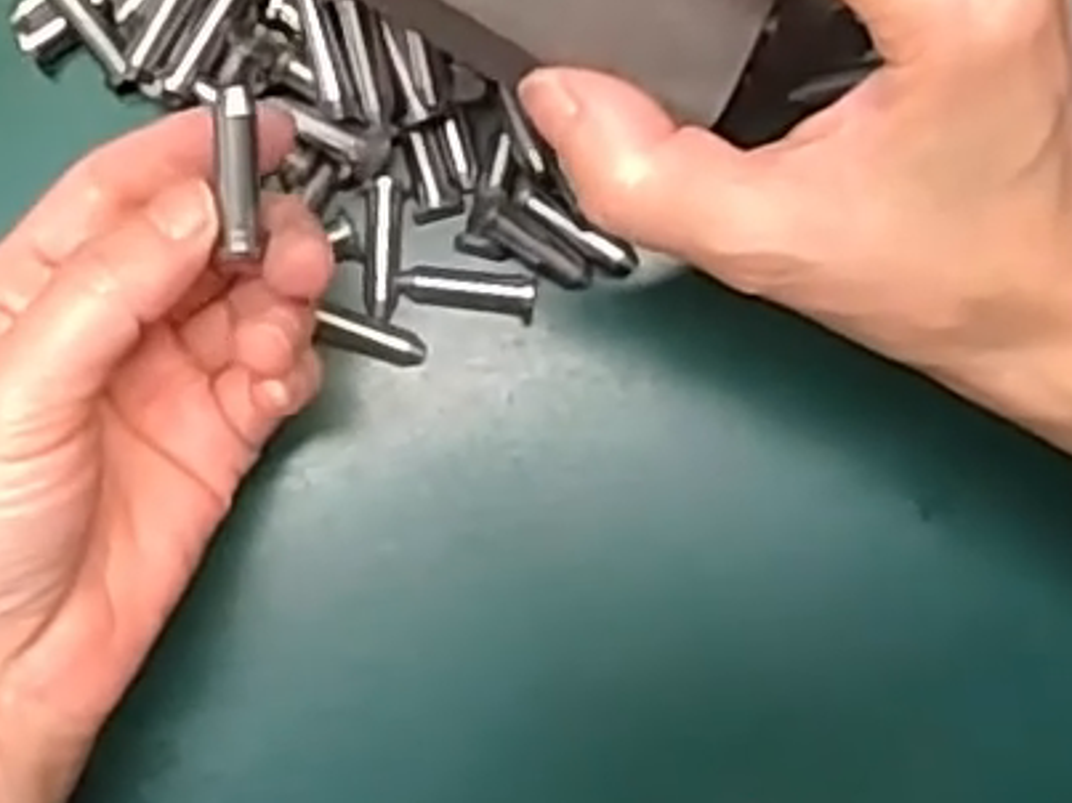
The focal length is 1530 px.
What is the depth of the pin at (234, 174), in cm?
26.9
